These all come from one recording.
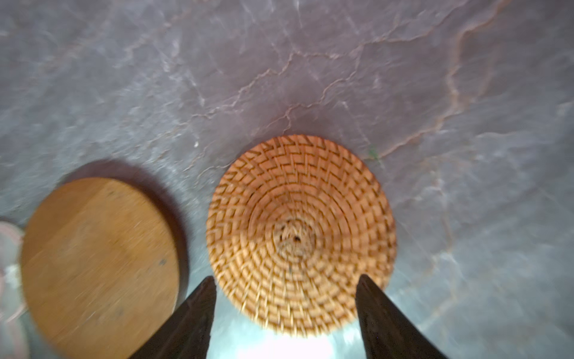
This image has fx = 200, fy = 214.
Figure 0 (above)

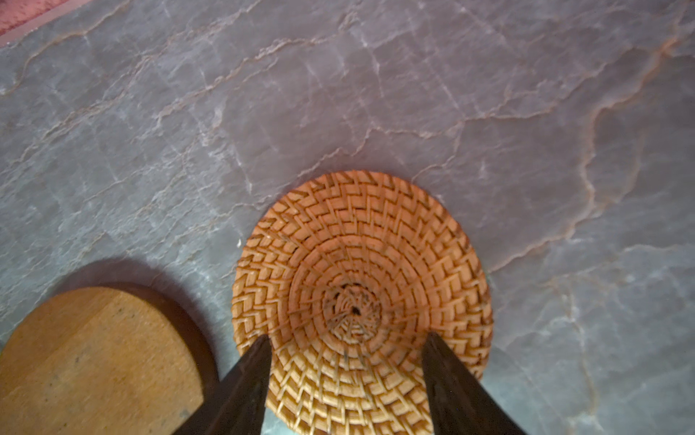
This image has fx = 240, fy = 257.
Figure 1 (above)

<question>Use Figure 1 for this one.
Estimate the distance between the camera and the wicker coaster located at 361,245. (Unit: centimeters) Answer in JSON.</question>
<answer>{"estimate_cm": 10.1}</answer>
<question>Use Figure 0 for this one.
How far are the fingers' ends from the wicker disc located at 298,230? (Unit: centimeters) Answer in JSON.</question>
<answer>{"estimate_cm": 3.1}</answer>
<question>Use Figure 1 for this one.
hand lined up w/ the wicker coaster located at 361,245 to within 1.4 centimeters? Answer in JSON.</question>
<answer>{"estimate": false}</answer>
